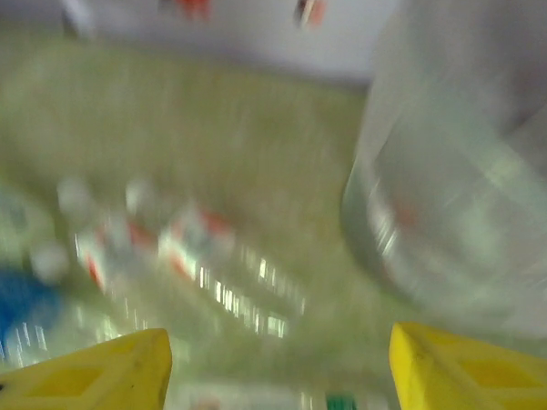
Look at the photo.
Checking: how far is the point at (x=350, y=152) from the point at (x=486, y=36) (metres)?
As the crow flies, the point at (x=350, y=152) to the point at (x=486, y=36) is 0.296 m.

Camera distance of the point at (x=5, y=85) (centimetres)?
From the viewpoint of this photo, the point at (x=5, y=85) is 48.0 cm away.

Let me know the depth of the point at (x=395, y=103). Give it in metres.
Relative to the camera, the point at (x=395, y=103) sits at a depth of 0.196 m.

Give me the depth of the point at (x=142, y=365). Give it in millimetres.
Seen from the camera, the point at (x=142, y=365) lies at a depth of 77 mm.

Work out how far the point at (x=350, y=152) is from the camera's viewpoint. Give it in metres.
The camera sees the point at (x=350, y=152) at a depth of 0.465 m.

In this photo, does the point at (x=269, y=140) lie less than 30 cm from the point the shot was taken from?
no

